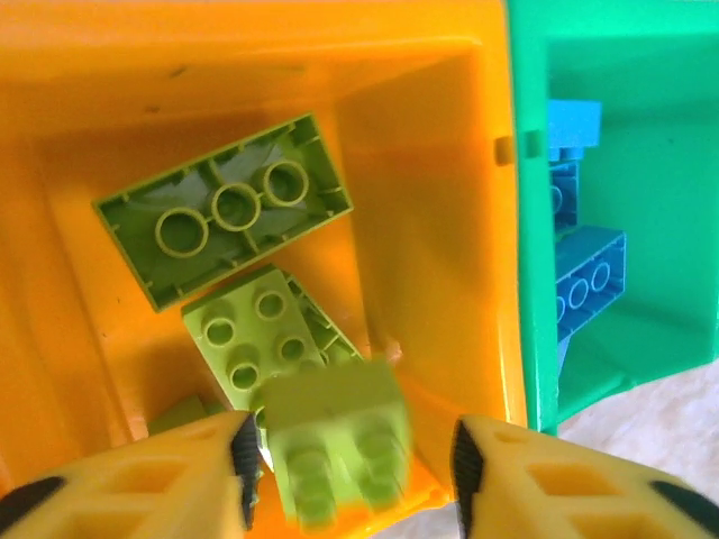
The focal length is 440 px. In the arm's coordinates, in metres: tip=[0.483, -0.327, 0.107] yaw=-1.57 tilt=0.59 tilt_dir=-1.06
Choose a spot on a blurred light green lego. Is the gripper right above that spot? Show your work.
Blurred light green lego: at (338, 444)
Going straight down, the gripper lands at: (350, 429)
Error right in the image: about -0.002 m
Error up in the image: about -0.004 m
Image right, in the arm's axes = (cos(yaw), sin(yaw)) = (cos(-1.57), sin(-1.57)) = (0.001, -1.000)
Image up, in the arm's axes = (-sin(yaw), cos(yaw)) = (1.000, 0.001)
Move = error right * image right + error up * image up = -0.002 * (0.001, -1.000) + (-0.004) * (1.000, 0.001) = (-0.004, 0.002) m
New position = tip + move = (0.483, -0.327) + (-0.004, 0.002) = (0.479, -0.325) m
Length of the move = sqrt((-0.004)^2 + 0.002^2) = 0.004 m
Lined up (within 0.02 m)? 0.004 < 0.02, so yes
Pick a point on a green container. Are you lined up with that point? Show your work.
Green container: at (652, 225)
Going straight down, the gripper lands at: (350, 429)
Error right in the image: about 0.163 m
Error up in the image: about 0.038 m
Image right, in the arm's axes = (cos(yaw), sin(yaw)) = (cos(-1.57), sin(-1.57)) = (0.001, -1.000)
Image up, in the arm's axes = (-sin(yaw), cos(yaw)) = (1.000, 0.001)
Move = error right * image right + error up * image up = 0.163 * (0.001, -1.000) + 0.038 * (1.000, 0.001) = (0.038, -0.163) m
New position = tip + move = (0.483, -0.327) + (0.038, -0.163) = (0.521, -0.490) m
Length of the move = sqrt(0.038^2 + (-0.163)^2) = 0.167 m
Lined up (within 0.02 m)? 0.167 >= 0.02, so no
